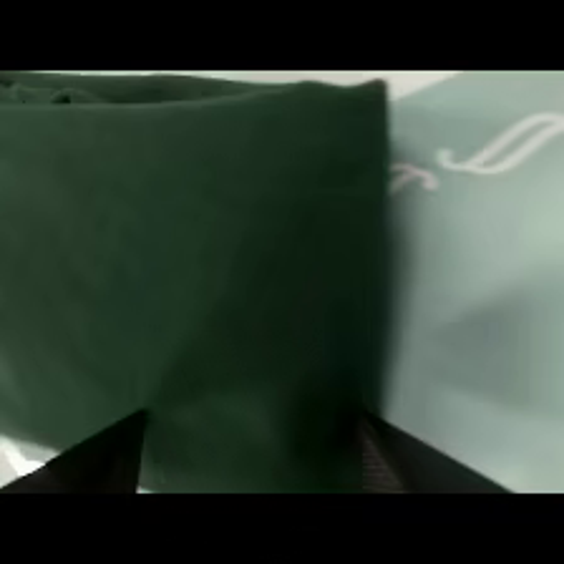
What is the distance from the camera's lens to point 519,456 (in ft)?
0.530

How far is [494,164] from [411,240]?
0.030m

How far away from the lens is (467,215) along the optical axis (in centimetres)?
14.8

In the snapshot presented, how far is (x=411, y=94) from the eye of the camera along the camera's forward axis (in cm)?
14.7

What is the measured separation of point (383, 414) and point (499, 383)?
4.1cm

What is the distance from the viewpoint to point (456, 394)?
0.551ft

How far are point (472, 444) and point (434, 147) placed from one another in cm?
8.6

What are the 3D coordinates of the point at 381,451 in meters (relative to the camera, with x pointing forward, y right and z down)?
(0.166, 0.039, 0.040)

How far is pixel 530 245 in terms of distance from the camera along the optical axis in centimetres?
14.1

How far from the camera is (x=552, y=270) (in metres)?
0.139

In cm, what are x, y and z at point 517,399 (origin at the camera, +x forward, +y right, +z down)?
(15.6, 7.4, 2.3)

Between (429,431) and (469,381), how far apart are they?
24mm

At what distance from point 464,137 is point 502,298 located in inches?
1.66

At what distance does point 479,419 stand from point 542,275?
47 mm

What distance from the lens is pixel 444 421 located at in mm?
174

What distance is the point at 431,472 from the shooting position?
5.64 inches

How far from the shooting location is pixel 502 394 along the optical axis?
0.520ft

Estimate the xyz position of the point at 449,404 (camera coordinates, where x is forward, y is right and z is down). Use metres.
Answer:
(0.171, 0.061, 0.027)
